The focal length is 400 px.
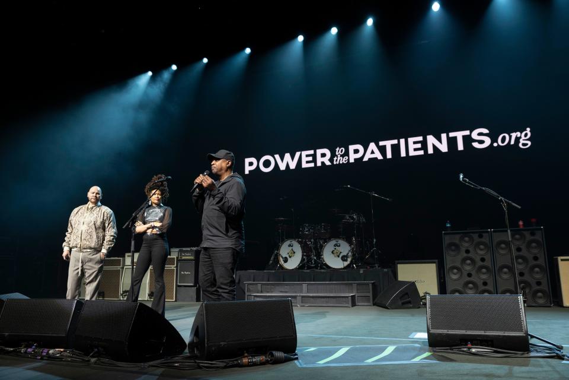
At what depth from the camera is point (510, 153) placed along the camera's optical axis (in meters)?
6.86

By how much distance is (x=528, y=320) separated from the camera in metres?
4.34

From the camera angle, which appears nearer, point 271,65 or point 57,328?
point 57,328

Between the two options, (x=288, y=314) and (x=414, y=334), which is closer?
(x=288, y=314)

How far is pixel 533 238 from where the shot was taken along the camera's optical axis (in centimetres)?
596

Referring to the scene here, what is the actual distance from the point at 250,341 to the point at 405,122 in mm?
6109

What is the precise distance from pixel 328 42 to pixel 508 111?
12.3 ft

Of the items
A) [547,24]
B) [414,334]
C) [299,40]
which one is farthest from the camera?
[299,40]

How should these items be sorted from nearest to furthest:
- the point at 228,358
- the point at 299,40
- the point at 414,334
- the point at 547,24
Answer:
the point at 228,358 → the point at 414,334 → the point at 547,24 → the point at 299,40

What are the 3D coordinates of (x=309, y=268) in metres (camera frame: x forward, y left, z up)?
(7.63, -0.46, -1.47)

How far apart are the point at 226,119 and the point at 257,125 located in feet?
2.51

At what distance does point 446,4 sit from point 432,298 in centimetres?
674

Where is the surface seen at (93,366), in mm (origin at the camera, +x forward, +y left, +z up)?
(2469, 1167, -1077)

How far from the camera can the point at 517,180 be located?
22.3 ft

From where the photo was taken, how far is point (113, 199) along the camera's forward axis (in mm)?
9117

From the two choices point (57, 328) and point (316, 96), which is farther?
point (316, 96)

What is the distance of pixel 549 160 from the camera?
6.63m

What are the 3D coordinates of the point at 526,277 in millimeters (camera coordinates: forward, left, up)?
(5965, -3572, -1290)

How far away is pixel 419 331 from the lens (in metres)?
3.71

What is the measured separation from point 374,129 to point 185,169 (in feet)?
13.7

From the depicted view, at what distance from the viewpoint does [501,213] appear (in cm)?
686

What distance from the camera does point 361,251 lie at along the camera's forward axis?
751 centimetres

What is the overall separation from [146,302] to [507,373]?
21.8ft
